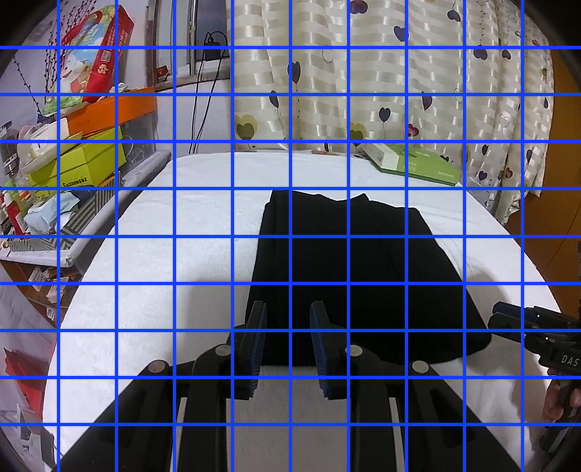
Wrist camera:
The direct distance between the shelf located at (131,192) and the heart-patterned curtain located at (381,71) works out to 693mm.
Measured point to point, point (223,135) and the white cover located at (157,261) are 507mm apart.
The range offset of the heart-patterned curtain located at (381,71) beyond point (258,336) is 324mm.
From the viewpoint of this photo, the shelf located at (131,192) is 412mm away.
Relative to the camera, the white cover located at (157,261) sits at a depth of 217mm.
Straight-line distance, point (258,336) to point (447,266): 240mm.
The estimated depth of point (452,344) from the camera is 145mm.
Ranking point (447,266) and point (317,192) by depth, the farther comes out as point (317,192).
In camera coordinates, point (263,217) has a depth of 270mm.
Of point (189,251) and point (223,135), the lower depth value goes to point (189,251).
